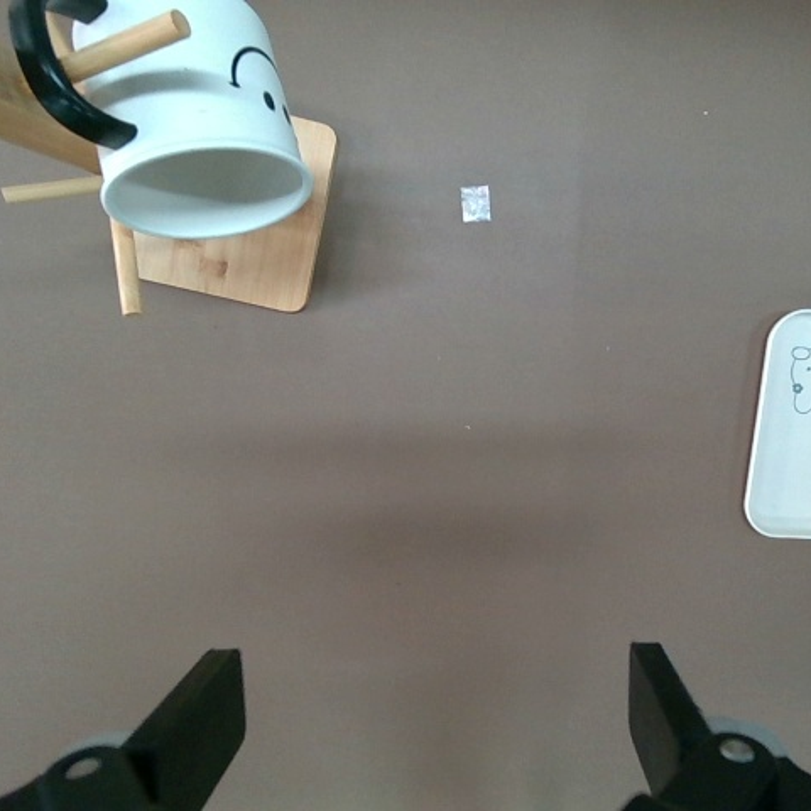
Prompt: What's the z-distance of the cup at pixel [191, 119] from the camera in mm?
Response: 273

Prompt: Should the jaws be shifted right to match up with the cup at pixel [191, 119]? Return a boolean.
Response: false

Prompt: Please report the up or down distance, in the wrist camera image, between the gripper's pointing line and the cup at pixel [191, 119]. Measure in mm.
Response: up by 176

